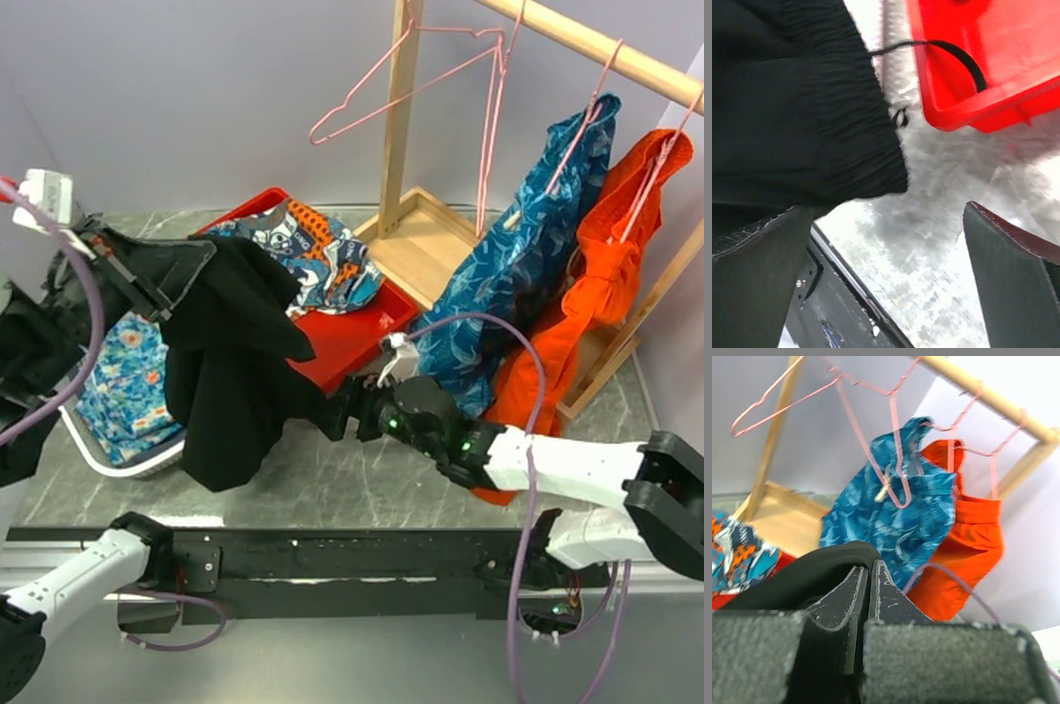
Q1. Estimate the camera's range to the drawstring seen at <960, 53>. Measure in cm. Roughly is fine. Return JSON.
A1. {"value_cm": 23}

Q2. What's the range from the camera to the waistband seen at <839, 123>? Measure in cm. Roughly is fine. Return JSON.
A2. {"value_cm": 15}

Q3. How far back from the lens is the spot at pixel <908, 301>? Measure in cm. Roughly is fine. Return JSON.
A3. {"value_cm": 29}

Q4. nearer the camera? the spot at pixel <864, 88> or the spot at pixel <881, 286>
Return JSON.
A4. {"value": "spot at pixel <864, 88>"}

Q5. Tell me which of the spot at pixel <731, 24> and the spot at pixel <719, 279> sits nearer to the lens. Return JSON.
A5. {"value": "spot at pixel <719, 279>"}

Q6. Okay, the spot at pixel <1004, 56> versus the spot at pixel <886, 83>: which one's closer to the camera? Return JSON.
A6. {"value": "spot at pixel <1004, 56>"}

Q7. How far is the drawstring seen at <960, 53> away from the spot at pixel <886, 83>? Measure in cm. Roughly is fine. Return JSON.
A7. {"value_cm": 16}

